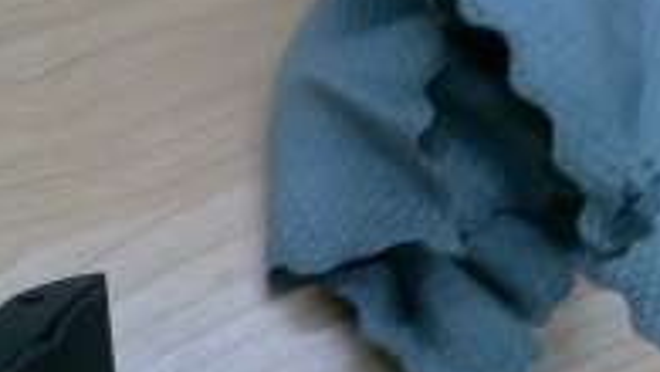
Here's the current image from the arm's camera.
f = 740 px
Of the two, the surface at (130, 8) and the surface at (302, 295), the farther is the surface at (130, 8).
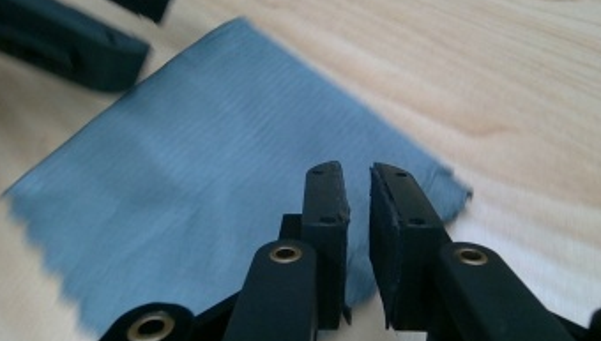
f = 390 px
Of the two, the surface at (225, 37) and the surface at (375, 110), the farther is the surface at (225, 37).
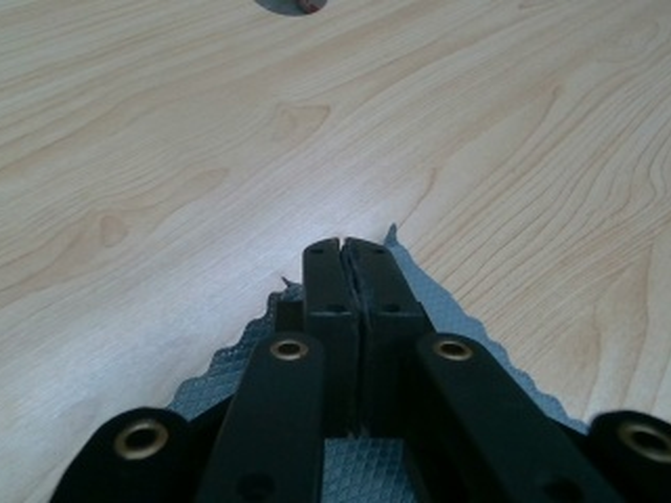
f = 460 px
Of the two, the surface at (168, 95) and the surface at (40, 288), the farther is the surface at (168, 95).
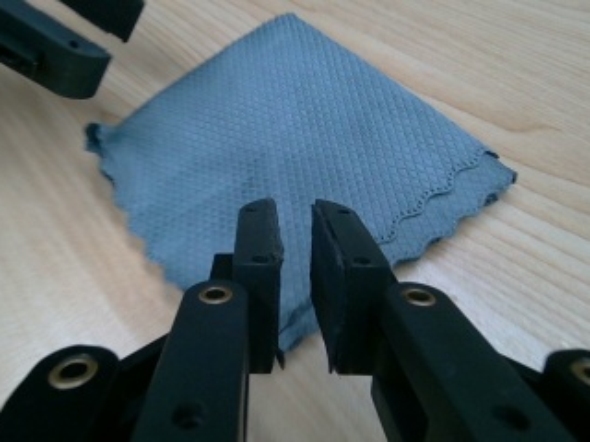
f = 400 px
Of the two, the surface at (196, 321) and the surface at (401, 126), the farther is the surface at (401, 126).
